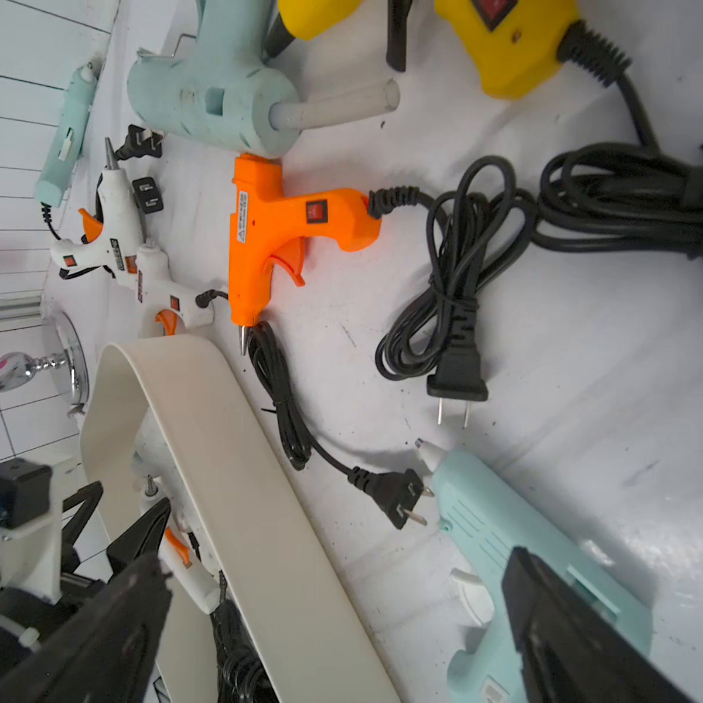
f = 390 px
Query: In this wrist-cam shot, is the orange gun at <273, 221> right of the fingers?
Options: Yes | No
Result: No
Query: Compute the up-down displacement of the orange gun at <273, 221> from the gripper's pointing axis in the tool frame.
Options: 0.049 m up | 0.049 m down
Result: 0.049 m up
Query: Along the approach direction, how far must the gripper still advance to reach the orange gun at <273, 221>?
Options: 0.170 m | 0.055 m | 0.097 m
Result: 0.170 m
